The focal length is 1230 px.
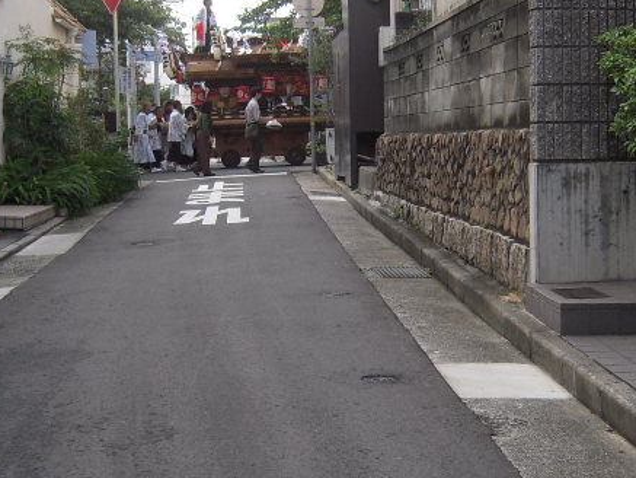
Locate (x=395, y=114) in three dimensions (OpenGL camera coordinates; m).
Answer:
(1.06, 1.71, -16.90)

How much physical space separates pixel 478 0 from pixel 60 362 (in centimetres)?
509

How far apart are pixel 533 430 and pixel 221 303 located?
14.9ft

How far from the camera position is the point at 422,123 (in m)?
14.6

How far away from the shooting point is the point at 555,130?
8.94m

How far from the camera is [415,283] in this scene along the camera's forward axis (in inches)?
455

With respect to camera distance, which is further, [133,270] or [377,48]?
[377,48]

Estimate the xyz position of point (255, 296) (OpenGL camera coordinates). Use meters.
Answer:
(-0.55, -0.51, -10.86)

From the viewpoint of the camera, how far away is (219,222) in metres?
17.1

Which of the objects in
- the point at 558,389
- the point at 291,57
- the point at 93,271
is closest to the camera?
the point at 558,389

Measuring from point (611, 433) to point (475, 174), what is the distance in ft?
17.2

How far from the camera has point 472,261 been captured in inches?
452

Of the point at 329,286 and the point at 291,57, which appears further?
the point at 291,57

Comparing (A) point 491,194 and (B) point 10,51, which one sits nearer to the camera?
(A) point 491,194

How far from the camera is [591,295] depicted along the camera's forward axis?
27.3 ft

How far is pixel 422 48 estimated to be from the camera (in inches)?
565

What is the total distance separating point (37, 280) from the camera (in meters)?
12.2

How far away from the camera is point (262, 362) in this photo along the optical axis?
813 cm

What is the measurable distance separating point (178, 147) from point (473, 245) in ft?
72.2

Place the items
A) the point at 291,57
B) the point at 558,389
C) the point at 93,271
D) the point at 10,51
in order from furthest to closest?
the point at 291,57, the point at 10,51, the point at 93,271, the point at 558,389

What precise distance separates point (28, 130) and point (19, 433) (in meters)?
12.3

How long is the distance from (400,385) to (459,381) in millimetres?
380

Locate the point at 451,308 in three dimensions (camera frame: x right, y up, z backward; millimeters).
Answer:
(1117, -576, -10211)
